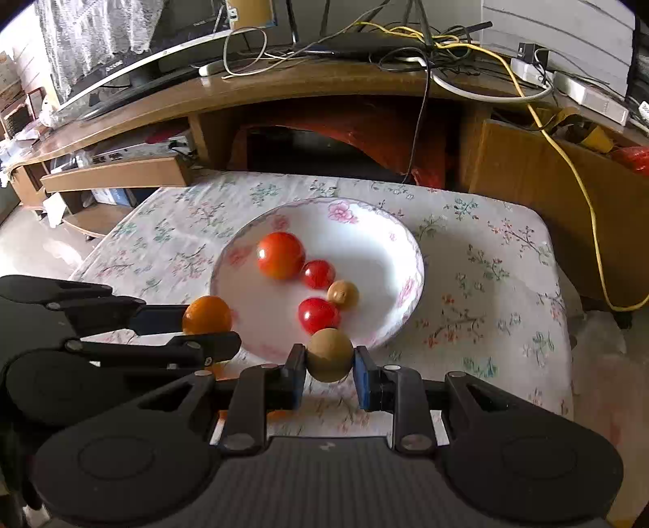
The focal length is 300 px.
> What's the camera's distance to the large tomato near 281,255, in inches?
10.1in
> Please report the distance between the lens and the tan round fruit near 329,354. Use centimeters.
13.5cm
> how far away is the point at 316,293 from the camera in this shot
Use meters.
0.266m
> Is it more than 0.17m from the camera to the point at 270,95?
yes
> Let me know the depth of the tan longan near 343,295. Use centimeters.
23.4cm
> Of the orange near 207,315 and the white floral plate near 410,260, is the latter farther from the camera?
yes
